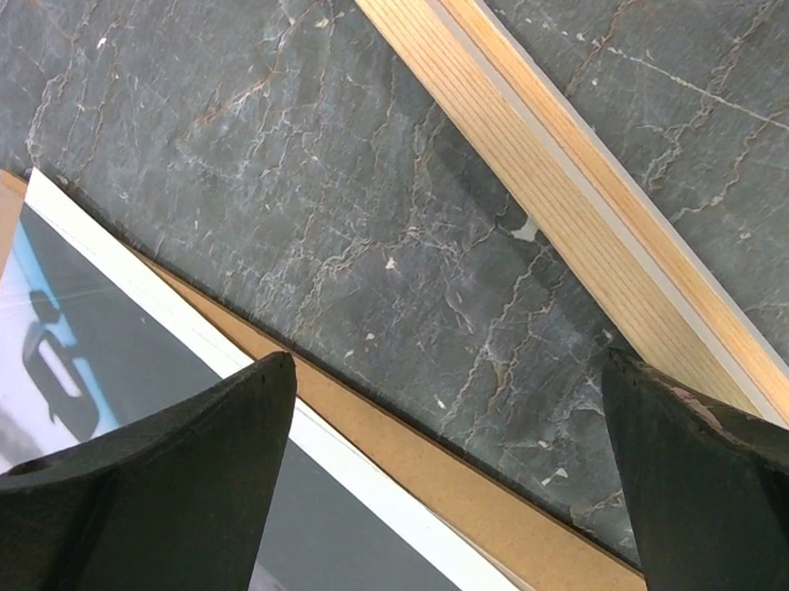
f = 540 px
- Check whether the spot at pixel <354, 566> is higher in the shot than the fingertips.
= no
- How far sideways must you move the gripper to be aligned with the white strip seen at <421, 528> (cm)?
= left by 0.9
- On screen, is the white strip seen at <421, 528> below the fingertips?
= yes
